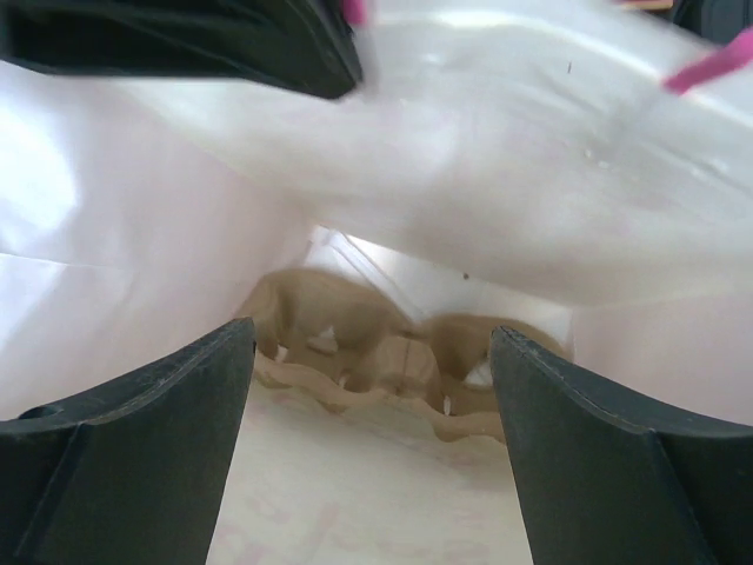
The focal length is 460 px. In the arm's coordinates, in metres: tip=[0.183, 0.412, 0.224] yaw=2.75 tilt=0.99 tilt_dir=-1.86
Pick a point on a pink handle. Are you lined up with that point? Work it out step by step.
Pink handle: pixel (699, 71)
Going straight down, the gripper lands at: (410, 334)
Error right in the picture ~ 0.080 m
Error up in the picture ~ 0.060 m
Picture right, in the arm's axes = (cos(yaw), sin(yaw)) = (cos(2.75), sin(2.75)) = (-0.924, 0.382)
Picture up, in the arm's axes = (-sin(yaw), cos(yaw)) = (-0.382, -0.924)
Move = error right * picture right + error up * picture up = 0.080 * (-0.924, 0.382) + 0.060 * (-0.382, -0.924) = (-0.097, -0.025) m
New position = tip + move = (0.183, 0.412) + (-0.097, -0.025) = (0.086, 0.387) m
Distance to move = sqrt((-0.097)**2 + (-0.025)**2) = 0.100 m
Lined up (within 0.02 m)? 0.100 >= 0.02, so no
